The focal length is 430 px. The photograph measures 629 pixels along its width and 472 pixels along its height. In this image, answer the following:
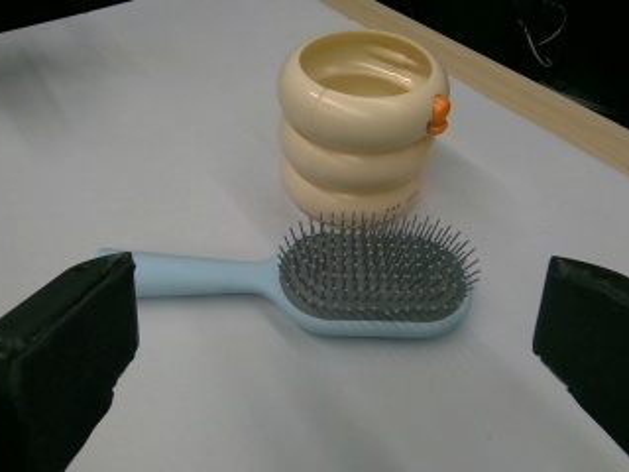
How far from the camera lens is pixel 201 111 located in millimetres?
384

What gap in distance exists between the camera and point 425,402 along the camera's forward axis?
0.225 metres

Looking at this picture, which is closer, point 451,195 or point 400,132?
point 400,132

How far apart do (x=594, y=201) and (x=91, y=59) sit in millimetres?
488

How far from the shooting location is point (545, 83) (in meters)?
1.590

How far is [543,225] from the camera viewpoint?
30.8 centimetres

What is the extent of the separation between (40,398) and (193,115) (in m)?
0.354

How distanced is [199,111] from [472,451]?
0.333 meters

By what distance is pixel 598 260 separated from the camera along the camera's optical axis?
29.0 centimetres

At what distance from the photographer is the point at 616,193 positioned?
33.1cm

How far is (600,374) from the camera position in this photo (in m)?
0.074

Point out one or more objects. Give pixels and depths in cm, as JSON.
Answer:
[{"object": "light blue hairbrush", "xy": [348, 278], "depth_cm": 24.3}, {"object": "cream ringed holder", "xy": [360, 122], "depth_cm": 23.2}]

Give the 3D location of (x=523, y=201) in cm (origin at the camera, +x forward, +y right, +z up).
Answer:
(32.1, 15.3, 2.5)

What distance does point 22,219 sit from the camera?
0.297 metres

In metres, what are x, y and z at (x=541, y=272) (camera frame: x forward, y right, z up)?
(0.282, 0.146, -0.023)

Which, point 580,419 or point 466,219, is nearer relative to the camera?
point 580,419

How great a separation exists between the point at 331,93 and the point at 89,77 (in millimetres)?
314
